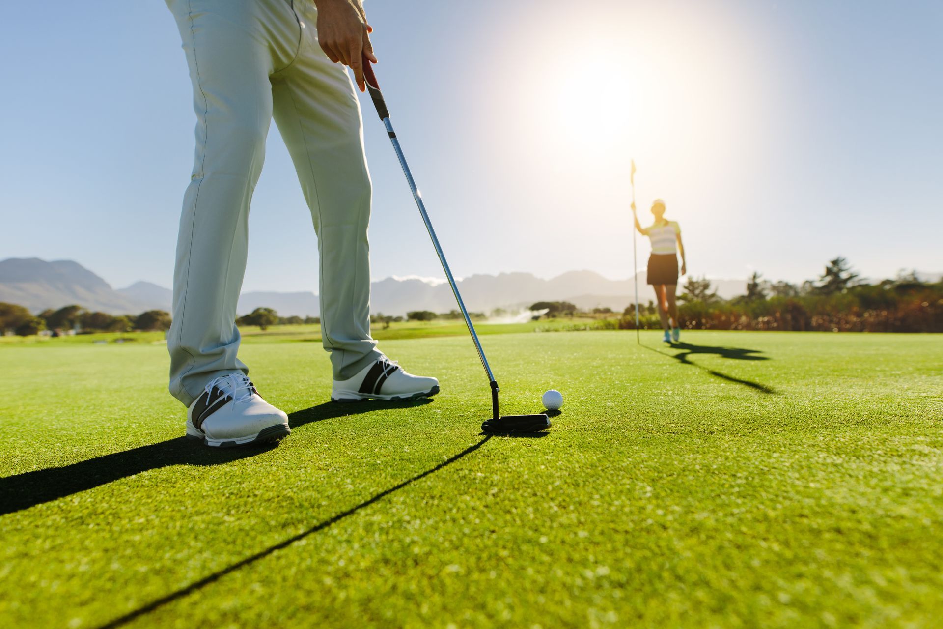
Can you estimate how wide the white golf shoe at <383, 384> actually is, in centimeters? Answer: 11
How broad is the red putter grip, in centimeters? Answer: 3
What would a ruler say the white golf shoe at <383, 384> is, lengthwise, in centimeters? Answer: 27
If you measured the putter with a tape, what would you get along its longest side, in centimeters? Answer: 78
